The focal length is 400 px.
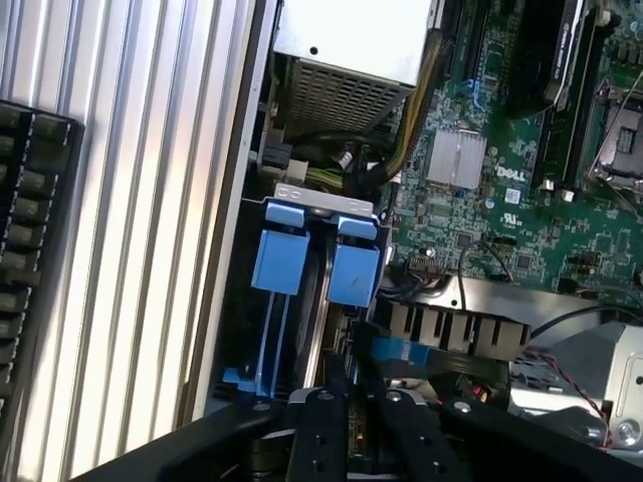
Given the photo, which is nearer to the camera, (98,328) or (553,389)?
(553,389)

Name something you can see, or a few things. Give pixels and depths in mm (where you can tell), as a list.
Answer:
- disk [311, 336]: 188 mm
- green motherboard [521, 200]: 337 mm
- blue flat cable [402, 354]

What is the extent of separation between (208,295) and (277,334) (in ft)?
0.221

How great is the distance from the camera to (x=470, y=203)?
332 millimetres

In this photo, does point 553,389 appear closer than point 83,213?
Yes

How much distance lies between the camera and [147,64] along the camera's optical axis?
0.314 metres

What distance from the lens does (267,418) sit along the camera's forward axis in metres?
0.098

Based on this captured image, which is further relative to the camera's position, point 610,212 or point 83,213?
point 610,212

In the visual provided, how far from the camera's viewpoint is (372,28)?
0.164 metres

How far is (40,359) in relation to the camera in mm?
315

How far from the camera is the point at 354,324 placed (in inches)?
7.29

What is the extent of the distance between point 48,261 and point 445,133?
324 millimetres

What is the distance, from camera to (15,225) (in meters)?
0.273

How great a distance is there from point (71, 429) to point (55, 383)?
0.042m

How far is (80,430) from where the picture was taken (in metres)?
0.327

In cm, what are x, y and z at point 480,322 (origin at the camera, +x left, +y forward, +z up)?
(-10.5, 26.0, -5.1)

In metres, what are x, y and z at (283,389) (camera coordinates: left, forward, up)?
(0.020, 0.213, -0.078)

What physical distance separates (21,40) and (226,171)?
0.267 m
